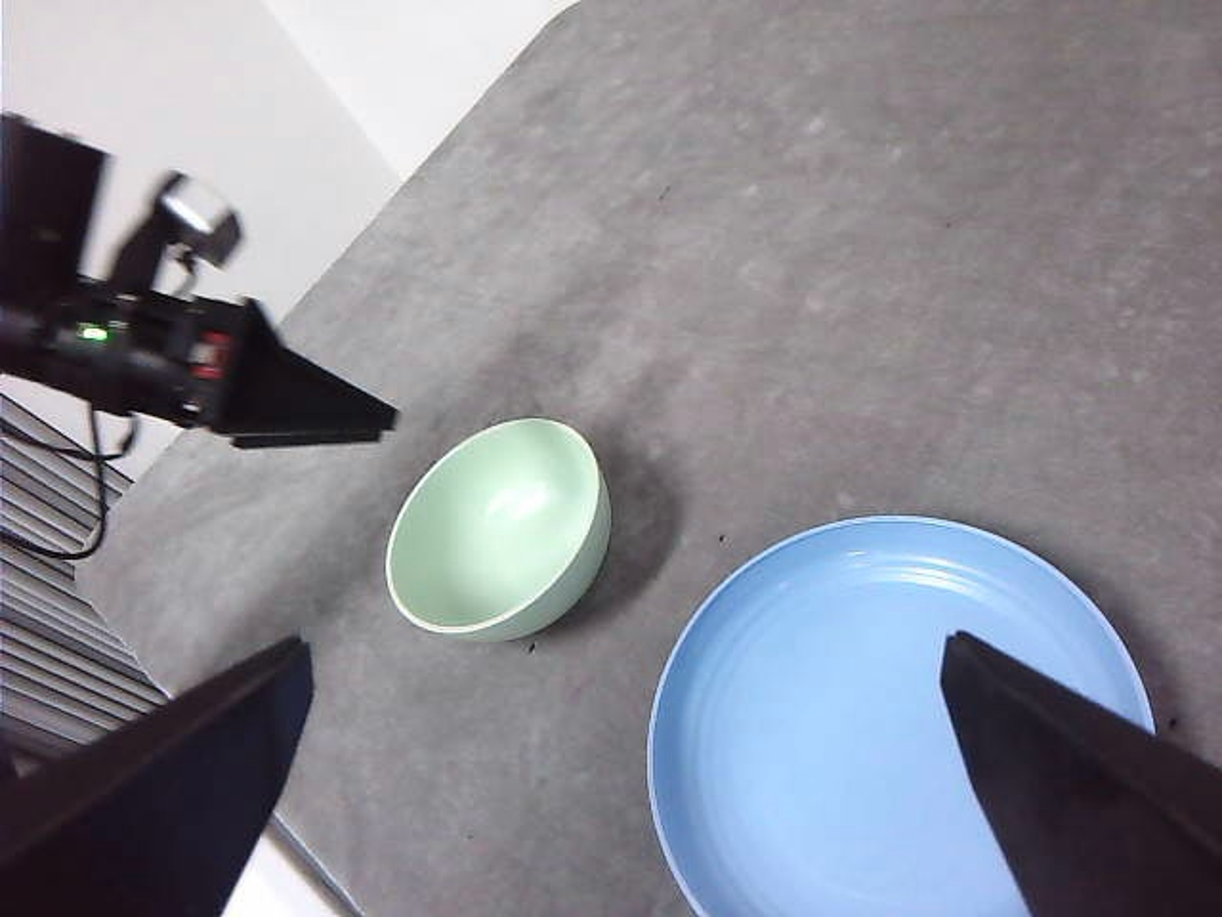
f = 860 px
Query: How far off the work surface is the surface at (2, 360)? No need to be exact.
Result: Measured up from the work surface, the surface at (2, 360) is at 252 mm.
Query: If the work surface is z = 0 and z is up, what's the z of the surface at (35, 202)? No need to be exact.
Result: The surface at (35, 202) is 286 mm above the work surface.
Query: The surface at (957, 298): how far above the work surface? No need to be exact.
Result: The surface at (957, 298) is 0 mm above the work surface.
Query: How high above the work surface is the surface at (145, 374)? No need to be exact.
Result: Relative to the work surface, the height of the surface at (145, 374) is 219 mm.
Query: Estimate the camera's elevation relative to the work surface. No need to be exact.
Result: The lens's height over the work surface is 379 mm.
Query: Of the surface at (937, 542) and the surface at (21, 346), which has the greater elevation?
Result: Of the surface at (937, 542) and the surface at (21, 346), the surface at (21, 346) is higher.
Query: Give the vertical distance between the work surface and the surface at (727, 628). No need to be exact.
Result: Measured up from the work surface, the surface at (727, 628) is at 15 mm.
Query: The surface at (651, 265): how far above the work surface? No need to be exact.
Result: The surface at (651, 265) is 0 mm above the work surface.
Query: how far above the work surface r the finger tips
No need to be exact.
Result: To bring its tips level with the work surface, the hand must descend 274 mm.
